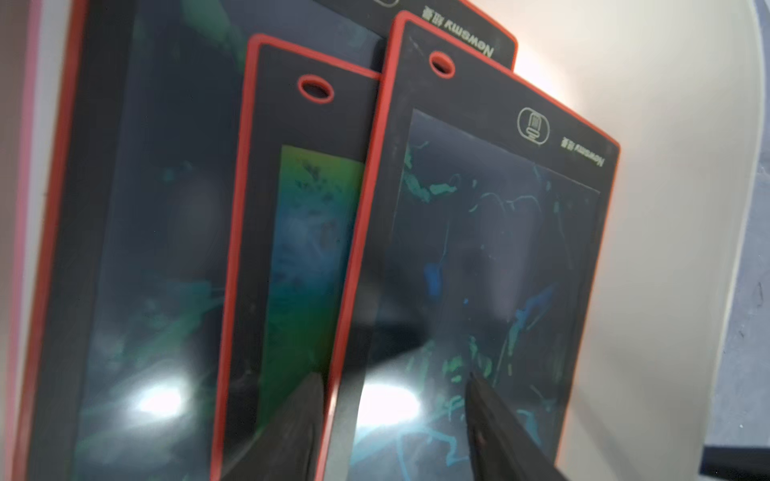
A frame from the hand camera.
the dark tablet near (490, 171) left-right relation to gripper	Right.
EE-frame vertical error the dark tablet near (490, 171)	Up: 5.9cm.
the dark tablet near (490, 171) offset from fingertips along pointing direction	5.4cm.
